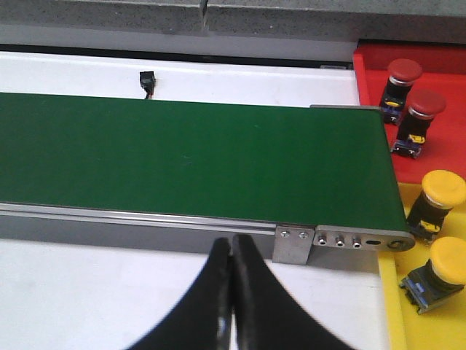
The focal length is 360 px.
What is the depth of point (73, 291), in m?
0.344
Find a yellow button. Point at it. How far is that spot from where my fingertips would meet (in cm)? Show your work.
Where the fingertips would meet: at (240, 265), depth ≈ 11.7 cm
Yellow button: at (447, 249), depth ≈ 27.5 cm
Forward = object depth - fingertip depth = 27.5 - 11.7 = 15.8 cm
Right of the fingertips ≈ 16.2 cm
Down from the fingertips ≈ 3.1 cm
Total distance = sqrt(forward^2 + right^2 + down^2) = sqrt(15.8^2 + 16.2^2 + 3.1^2) = 22.8 cm
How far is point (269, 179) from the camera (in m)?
0.335
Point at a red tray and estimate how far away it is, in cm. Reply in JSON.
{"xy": [442, 62], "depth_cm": 51.4}
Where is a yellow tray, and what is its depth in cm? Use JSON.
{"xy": [435, 329], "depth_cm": 30.9}
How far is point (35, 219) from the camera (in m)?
0.336
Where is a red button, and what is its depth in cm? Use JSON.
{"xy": [403, 69], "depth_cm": 41.7}
